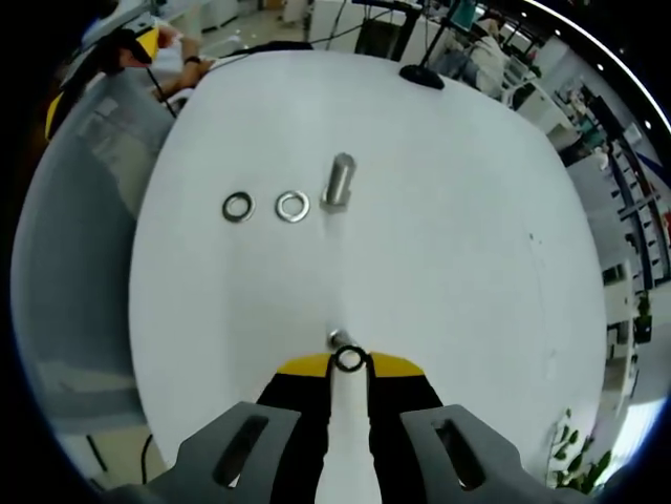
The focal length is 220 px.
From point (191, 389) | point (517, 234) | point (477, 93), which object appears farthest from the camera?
point (477, 93)

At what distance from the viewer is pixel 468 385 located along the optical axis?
7.81 inches

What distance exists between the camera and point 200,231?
0.640 ft

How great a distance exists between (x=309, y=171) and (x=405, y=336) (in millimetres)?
203

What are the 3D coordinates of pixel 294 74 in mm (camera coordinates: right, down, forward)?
(-90, -331, 296)

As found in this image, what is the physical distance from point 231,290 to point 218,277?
0.059 ft

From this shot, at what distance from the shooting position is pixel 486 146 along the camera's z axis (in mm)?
331

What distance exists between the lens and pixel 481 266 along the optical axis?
0.805ft

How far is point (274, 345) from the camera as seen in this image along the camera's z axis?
18.0 centimetres

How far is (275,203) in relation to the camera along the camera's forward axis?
218mm

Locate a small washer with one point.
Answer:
(361, 359)

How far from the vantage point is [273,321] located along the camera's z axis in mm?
186

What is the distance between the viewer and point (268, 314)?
18.7 centimetres

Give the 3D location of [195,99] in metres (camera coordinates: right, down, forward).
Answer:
(-0.258, -0.273, 0.248)

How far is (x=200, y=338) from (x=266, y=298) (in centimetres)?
7.9

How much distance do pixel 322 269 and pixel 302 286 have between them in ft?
0.08

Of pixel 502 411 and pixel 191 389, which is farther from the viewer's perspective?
pixel 502 411

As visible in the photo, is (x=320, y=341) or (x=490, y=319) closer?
(x=320, y=341)
